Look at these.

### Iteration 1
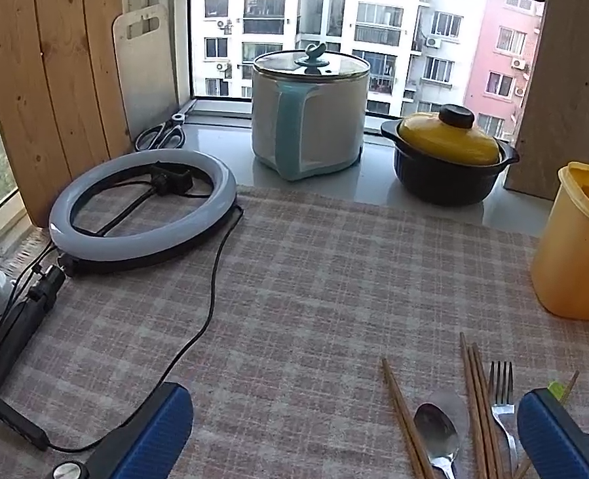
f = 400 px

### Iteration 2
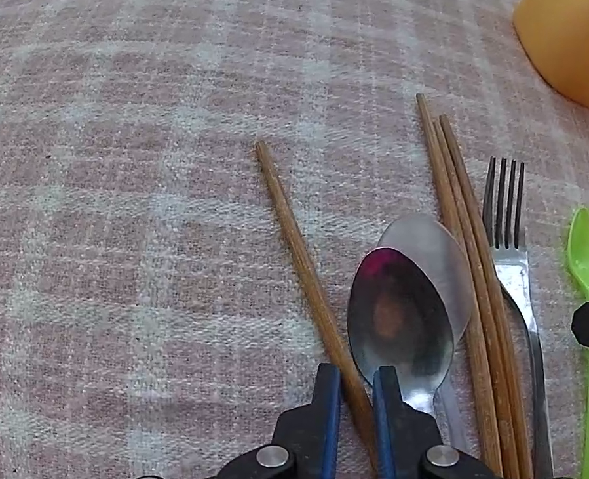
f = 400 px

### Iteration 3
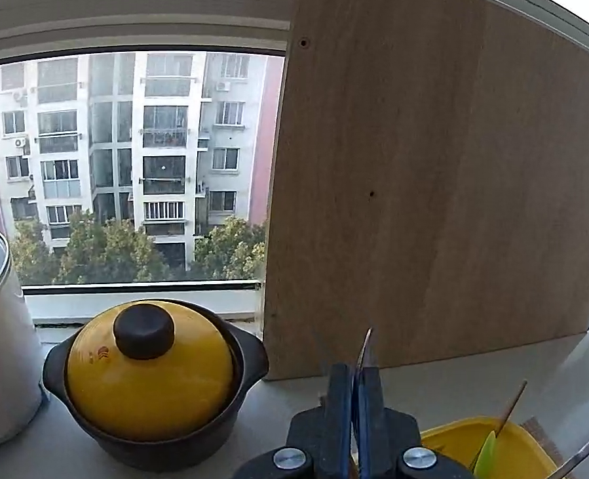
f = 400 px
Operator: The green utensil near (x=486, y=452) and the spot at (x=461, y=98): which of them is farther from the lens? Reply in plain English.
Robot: My answer is the spot at (x=461, y=98).
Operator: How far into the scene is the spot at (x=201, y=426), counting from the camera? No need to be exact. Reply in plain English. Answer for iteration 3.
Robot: It's roughly 28cm from the lens.
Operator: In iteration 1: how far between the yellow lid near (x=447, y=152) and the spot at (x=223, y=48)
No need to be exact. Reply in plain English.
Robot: Approximately 48cm.
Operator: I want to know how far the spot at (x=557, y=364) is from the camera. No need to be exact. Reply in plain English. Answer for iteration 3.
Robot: 47cm from the camera.
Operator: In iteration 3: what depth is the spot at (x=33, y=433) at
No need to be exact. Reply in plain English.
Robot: Around 30cm.
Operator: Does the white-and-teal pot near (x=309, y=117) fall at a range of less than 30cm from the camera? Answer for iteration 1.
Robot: No
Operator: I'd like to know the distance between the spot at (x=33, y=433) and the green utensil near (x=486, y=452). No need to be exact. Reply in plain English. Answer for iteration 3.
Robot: It's about 40cm.
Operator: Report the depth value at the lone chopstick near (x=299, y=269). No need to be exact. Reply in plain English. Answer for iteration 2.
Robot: It's 14cm away.
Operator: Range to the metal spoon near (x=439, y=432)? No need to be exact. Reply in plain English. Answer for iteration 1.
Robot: 27cm or so.
